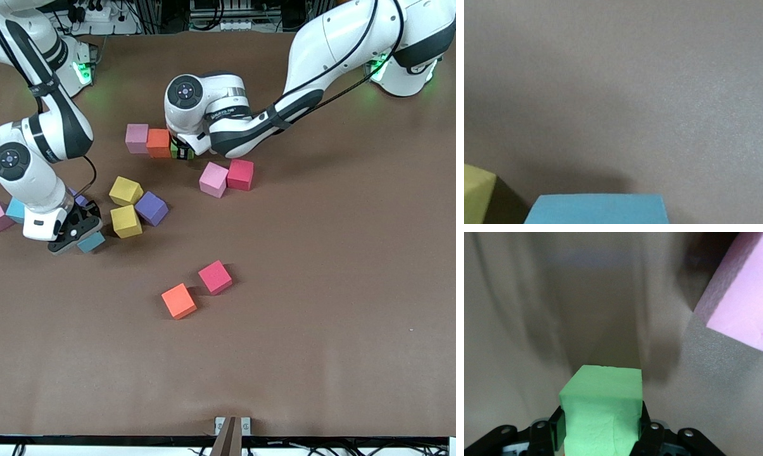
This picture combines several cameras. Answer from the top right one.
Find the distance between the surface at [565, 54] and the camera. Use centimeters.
Roughly 21.9 cm.

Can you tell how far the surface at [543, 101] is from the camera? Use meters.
Maybe 0.220 m.

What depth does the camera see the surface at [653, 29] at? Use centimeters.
Somewhere near 21.8 cm.

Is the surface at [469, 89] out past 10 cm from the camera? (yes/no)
Yes

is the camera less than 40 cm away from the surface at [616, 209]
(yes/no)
Yes

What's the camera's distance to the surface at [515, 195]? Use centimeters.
The surface at [515, 195] sits about 22.1 cm away.

